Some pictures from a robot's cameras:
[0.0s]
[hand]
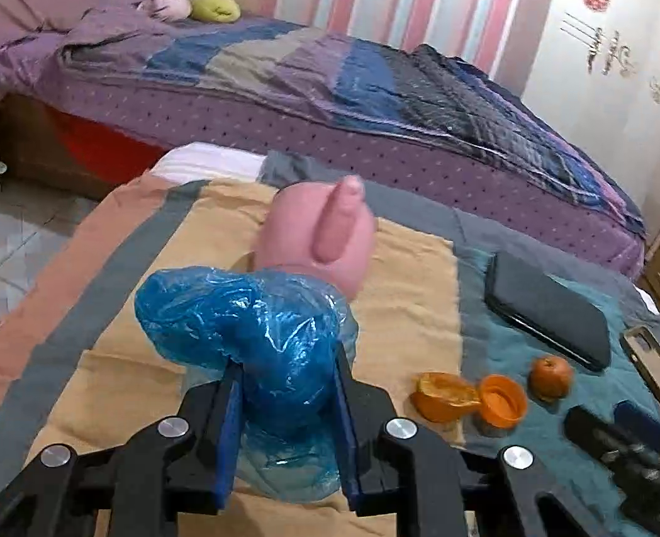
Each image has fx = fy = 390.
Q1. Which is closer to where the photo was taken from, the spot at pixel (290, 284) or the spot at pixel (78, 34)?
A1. The spot at pixel (290, 284).

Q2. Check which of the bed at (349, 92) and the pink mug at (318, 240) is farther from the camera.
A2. The bed.

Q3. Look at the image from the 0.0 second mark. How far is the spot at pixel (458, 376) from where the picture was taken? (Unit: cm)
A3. 25.5 centimetres.

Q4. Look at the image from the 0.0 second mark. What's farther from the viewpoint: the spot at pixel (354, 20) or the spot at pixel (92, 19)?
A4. The spot at pixel (354, 20).

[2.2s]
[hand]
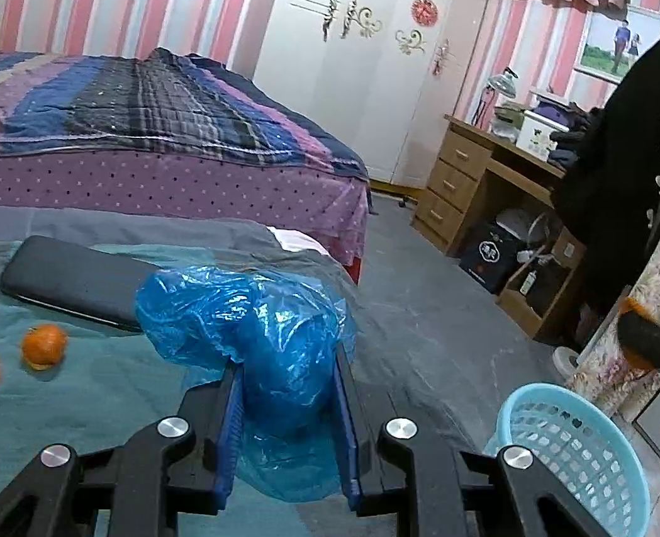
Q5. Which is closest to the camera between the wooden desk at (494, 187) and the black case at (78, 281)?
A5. The black case.

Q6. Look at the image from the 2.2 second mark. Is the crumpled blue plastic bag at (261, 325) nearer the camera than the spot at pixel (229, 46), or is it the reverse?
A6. The crumpled blue plastic bag at (261, 325).

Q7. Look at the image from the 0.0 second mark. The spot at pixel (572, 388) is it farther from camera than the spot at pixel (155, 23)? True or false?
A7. False.

